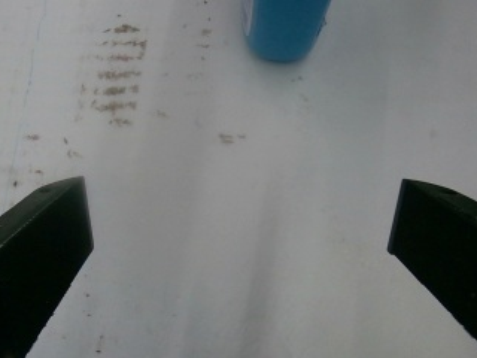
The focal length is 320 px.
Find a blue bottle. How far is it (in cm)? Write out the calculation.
Position in the image: (282, 23)
Edges: (245, 31), (319, 31)
Apparent size = 319 - 245 = 74 px
Physical size ≈ 4.3 cm
Depth = focal length · physical size / apparent size = 320 · 4.3 / 74 = 18.6 cm
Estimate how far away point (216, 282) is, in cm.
18.8
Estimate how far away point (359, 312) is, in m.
0.180
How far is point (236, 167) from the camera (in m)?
0.199
